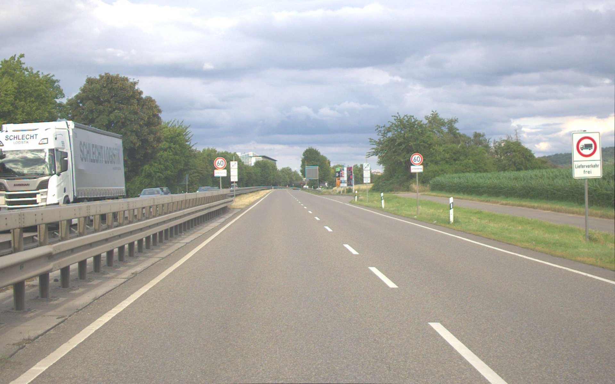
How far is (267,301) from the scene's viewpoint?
13.7 meters

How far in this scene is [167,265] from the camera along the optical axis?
19664 mm

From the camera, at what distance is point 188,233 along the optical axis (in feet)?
101

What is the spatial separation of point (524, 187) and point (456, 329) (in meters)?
60.6

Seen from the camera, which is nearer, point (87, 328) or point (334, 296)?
point (87, 328)

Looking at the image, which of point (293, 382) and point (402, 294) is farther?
point (402, 294)

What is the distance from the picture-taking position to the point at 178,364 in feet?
30.1

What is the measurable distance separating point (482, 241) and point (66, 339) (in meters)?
19.4

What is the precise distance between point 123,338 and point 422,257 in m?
12.4

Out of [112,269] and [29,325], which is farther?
[112,269]

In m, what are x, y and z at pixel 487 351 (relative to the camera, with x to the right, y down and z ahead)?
(1.64, 1.46, 9.89)

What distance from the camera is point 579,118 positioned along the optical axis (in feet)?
97.9

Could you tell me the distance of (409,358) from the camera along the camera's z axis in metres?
9.38

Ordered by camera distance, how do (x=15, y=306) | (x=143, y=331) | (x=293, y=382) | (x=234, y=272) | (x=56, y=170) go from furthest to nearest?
(x=56, y=170) → (x=234, y=272) → (x=15, y=306) → (x=143, y=331) → (x=293, y=382)

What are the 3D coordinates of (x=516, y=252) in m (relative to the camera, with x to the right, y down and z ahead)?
(4.67, 1.40, 24.24)

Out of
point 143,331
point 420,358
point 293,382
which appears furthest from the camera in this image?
point 143,331

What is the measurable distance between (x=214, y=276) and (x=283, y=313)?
4953 millimetres

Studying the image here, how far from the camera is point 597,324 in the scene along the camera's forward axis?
11.9 m

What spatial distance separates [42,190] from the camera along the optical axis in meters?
38.1

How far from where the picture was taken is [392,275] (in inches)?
707

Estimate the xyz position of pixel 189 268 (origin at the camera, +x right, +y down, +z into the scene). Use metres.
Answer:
(-2.00, 1.38, 18.88)

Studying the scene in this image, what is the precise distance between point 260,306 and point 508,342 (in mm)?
3787

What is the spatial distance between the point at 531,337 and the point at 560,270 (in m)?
8.53
